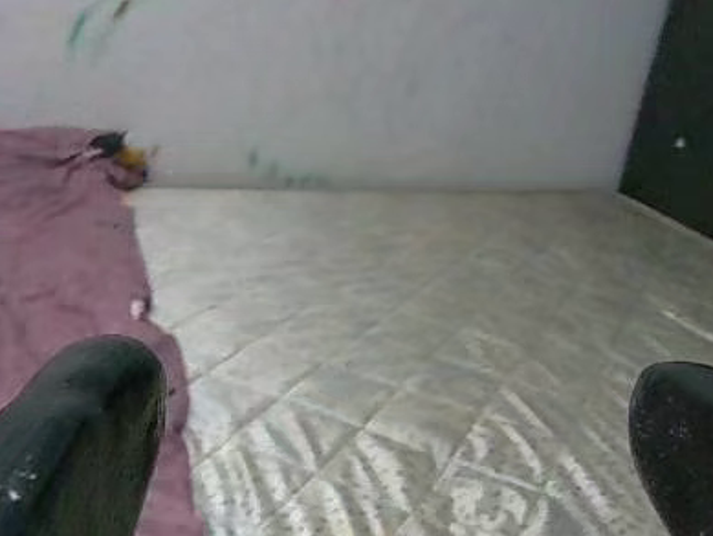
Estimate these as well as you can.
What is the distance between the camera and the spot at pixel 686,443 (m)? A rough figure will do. Around 0.09 metres
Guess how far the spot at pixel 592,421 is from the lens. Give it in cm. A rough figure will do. Around 82 centimetres
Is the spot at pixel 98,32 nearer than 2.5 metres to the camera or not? Yes
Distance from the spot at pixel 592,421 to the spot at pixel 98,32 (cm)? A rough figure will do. Around 101 centimetres
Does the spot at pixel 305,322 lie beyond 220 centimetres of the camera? No
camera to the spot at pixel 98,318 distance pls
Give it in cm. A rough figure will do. Around 85 centimetres
